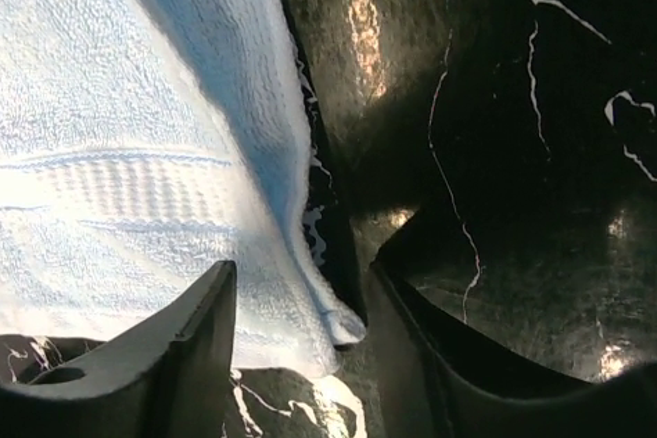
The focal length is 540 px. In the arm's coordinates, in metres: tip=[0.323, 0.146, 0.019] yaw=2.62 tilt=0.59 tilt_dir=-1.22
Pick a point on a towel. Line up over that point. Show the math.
Towel: at (85, 133)
Spot straight below the gripper: (316, 258)
Gap right in the picture ≈ -0.087 m
Gap up in the picture ≈ 0.024 m
Picture right, in the arm's axes = (cos(yaw), sin(yaw)) = (cos(2.62), sin(2.62)) = (-0.867, 0.498)
Picture up, in the arm's axes = (-sin(yaw), cos(yaw)) = (-0.498, -0.867)
Move = gap right * picture right + gap up * picture up = -0.087 * (-0.867, 0.498) + 0.024 * (-0.498, -0.867) = (0.063, -0.064) m
New position = tip + move = (0.323, 0.146) + (0.063, -0.064) = (0.386, 0.082) m
Length of the move = sqrt(0.063^2 + (-0.064)^2) = 0.090 m
Lined up to begin with (within 0.02 m)? 0.090 >= 0.02, so no
